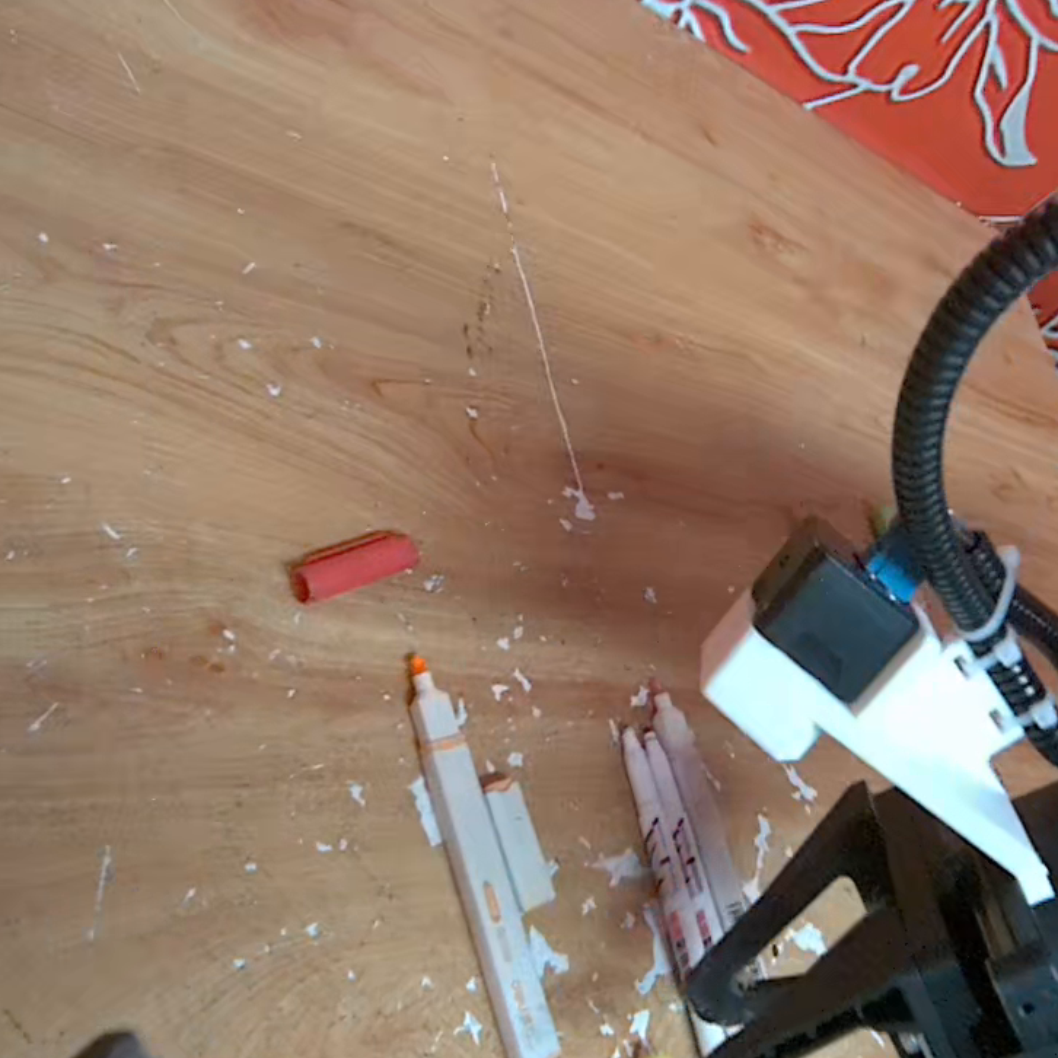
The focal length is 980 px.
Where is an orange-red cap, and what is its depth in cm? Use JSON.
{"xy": [354, 564], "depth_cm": 31.6}
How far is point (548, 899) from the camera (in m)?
0.309
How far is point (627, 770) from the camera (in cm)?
36.2
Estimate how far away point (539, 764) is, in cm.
33.9
